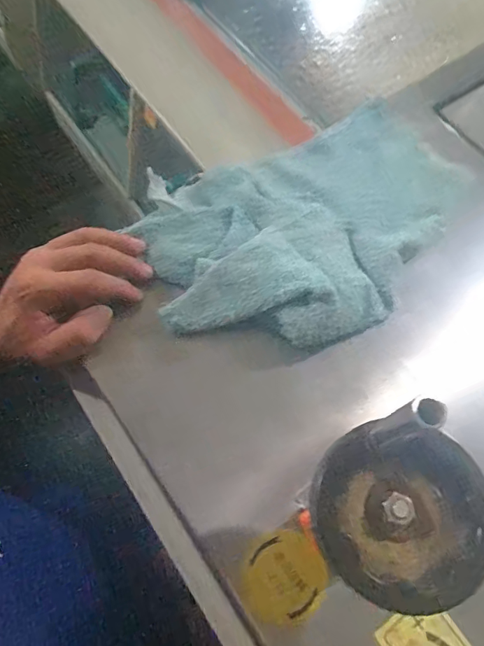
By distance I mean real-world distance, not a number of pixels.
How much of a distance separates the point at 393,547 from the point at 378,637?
0.322ft

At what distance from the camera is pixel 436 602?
224 millimetres

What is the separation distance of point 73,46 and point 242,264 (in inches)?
32.25

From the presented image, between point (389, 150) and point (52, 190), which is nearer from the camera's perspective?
point (389, 150)

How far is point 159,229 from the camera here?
0.400m

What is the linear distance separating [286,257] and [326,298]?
49 millimetres

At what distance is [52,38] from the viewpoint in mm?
914

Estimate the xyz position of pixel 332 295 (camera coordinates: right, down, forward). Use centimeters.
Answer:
(7.1, -2.1, 35.4)

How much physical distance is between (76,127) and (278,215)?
0.822 metres

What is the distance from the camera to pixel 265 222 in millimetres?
391

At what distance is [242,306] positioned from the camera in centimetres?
36.5

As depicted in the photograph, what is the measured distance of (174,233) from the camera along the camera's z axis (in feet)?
1.300

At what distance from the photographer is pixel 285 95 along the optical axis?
644mm

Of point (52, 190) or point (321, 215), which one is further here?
point (52, 190)

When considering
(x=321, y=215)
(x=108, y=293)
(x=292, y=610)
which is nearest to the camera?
(x=292, y=610)

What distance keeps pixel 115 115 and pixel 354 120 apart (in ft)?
2.456

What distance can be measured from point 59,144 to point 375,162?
2.768 ft

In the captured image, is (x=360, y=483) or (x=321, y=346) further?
(x=321, y=346)

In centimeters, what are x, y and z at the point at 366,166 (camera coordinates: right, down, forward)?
(12.2, -15.2, 44.2)

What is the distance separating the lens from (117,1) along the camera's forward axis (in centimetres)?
97.2

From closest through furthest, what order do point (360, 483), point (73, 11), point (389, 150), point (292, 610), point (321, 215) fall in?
point (360, 483) < point (292, 610) < point (321, 215) < point (389, 150) < point (73, 11)

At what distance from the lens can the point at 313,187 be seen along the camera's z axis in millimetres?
429

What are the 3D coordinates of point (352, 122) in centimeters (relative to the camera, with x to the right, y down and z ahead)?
(11.6, -21.0, 47.3)
